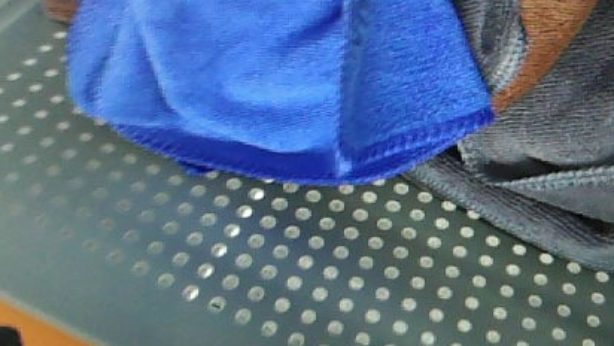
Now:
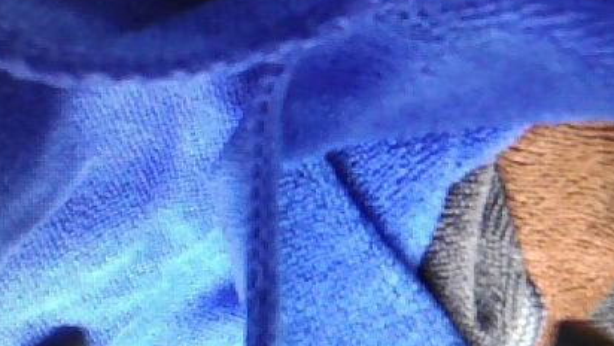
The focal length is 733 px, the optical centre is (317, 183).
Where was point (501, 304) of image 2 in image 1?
[499, 35]
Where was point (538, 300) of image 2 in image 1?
[524, 37]
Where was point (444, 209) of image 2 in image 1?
out of view
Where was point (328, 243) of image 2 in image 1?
out of view
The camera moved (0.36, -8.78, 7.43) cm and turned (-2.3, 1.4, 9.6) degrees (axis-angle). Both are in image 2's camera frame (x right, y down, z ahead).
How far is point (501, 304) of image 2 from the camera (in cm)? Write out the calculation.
Match in image 1: (499, 35)
Lens distortion: small
Without the rotation = (499, 35) rotated by (2.3, -1.4, -9.6) degrees = (452, -22)
Disparity in y = -22 - 304 = -326 px
Pixels from centre = -22 - 183 = -205 px
Depth = (focal length * move down - pixels from centre * move ahead) / disparity = (733 * (-8.78) - (-205) * 7.43) / (-326) = (-6435.74 - (-1523.15)) / (-326) = -4912.59 / (-326) = 15.1 cm
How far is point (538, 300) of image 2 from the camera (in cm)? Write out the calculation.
Match in image 1: (524, 37)
Lens distortion: small
Without the rotation = (524, 37) rotated by (2.3, -1.4, -9.6) degrees = (477, -24)
Disparity in y = -24 - 300 = -324 px
Pixels from centre = -24 - 183 = -207 px
Depth = (focal length * move down - pixels from centre * move ahead) / disparity = (733 * (-8.78) - (-207) * 7.43) / (-324) = (-6435.74 - (-1538.01)) / (-324) = -4897.73 / (-324) = 15.1 cm
